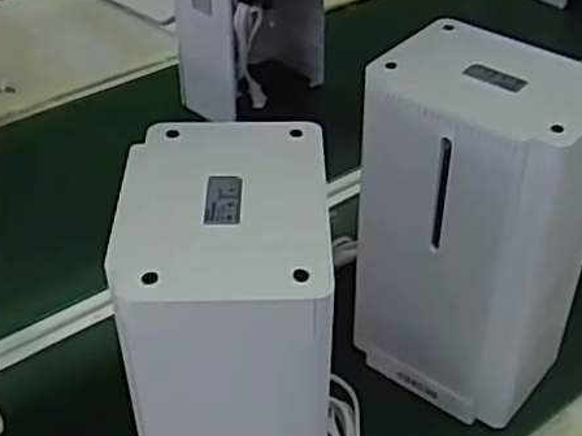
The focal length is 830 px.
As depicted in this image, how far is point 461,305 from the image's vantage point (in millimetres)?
759

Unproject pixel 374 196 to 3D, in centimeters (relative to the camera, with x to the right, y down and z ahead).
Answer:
(7.9, -2.0, 78.3)

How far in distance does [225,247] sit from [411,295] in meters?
0.309

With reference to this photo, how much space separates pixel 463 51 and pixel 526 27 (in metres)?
0.918

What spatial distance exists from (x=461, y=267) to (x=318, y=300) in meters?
0.261

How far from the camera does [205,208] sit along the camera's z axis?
0.571 m

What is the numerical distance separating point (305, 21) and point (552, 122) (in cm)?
72.0

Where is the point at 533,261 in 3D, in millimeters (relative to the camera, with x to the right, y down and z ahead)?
(207, 37, 705)

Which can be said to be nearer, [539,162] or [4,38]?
[539,162]

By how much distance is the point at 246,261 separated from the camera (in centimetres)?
52.9

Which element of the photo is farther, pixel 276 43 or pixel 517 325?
pixel 276 43

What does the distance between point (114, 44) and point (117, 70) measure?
0.078 m

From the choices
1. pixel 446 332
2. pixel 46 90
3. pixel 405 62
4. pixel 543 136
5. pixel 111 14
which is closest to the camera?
pixel 543 136

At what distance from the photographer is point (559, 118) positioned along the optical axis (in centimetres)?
65.3

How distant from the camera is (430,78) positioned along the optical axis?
705 mm

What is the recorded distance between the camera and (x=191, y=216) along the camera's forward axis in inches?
22.24

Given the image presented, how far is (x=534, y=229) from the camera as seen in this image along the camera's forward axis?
26.87 inches

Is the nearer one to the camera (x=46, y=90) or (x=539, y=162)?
(x=539, y=162)

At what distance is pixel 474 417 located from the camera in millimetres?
836

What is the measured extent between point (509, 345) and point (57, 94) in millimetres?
830

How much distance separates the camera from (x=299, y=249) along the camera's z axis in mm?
536

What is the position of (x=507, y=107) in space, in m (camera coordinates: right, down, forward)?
(0.176, -0.090, 0.673)

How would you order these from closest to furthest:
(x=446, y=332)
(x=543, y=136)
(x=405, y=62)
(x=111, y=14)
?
1. (x=543, y=136)
2. (x=405, y=62)
3. (x=446, y=332)
4. (x=111, y=14)
